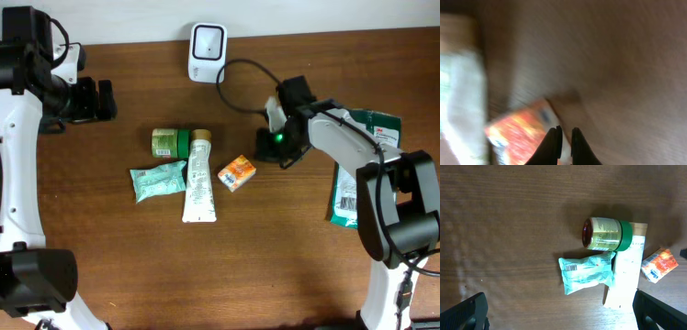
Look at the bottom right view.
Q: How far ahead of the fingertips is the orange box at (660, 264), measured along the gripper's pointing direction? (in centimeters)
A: around 22.3 cm
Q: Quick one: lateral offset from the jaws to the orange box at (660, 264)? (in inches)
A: 9.1 in right
